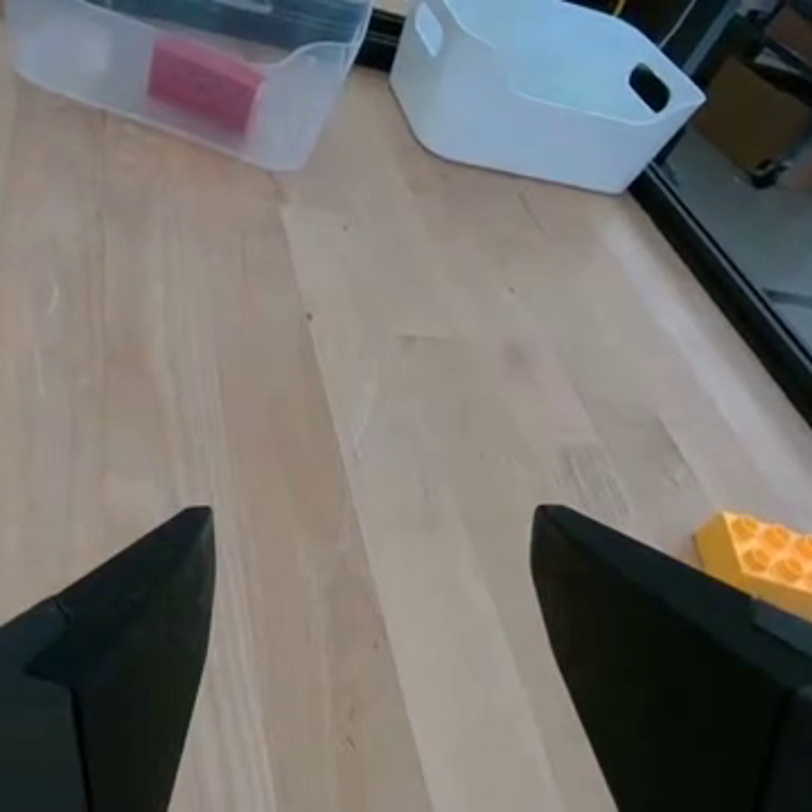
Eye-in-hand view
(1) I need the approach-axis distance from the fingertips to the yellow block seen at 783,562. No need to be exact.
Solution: approximately 15cm
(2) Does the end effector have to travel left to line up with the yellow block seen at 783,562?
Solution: no
